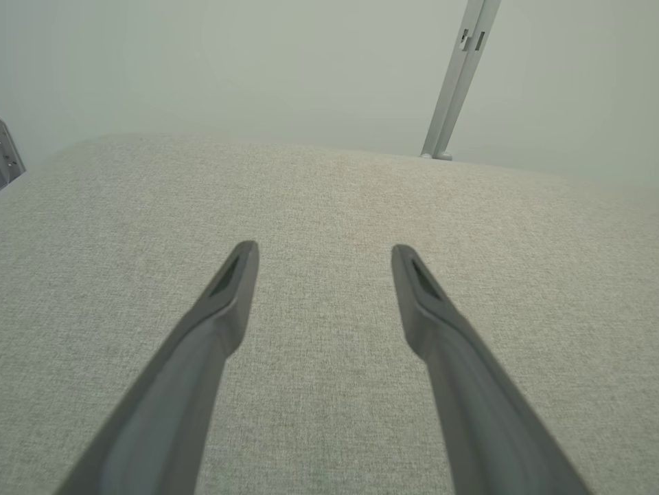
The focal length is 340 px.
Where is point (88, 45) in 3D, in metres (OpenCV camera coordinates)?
(-0.455, -0.382, 0.581)

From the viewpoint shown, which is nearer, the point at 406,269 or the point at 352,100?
the point at 406,269

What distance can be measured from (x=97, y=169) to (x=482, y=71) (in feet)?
2.334

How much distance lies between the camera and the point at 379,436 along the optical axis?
18.3 cm

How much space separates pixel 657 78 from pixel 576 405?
2.852ft

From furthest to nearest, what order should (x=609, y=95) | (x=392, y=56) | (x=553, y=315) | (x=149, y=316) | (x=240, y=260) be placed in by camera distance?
(x=609, y=95) → (x=392, y=56) → (x=553, y=315) → (x=149, y=316) → (x=240, y=260)

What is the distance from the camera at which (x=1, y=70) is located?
1.937 ft

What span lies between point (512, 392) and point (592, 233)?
0.372 meters

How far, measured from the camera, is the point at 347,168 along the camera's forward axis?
393mm

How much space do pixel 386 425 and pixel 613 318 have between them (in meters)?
0.206

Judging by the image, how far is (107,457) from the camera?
0.157ft

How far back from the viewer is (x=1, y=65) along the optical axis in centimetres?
58.6

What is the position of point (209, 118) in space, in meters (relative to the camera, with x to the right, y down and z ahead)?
(-0.256, -0.275, 0.687)

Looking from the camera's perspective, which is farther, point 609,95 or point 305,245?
point 609,95

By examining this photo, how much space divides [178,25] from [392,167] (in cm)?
49.5

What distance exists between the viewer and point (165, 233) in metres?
0.268

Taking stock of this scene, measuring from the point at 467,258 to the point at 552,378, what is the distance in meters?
0.107

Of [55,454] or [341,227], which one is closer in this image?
[55,454]

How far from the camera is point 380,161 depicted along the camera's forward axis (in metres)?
0.429

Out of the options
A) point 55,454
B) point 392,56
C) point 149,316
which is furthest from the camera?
point 392,56

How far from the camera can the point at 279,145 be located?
0.430 m

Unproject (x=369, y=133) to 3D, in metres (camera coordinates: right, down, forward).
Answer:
(0.090, -0.253, 0.733)

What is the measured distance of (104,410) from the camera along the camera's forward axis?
0.171 meters
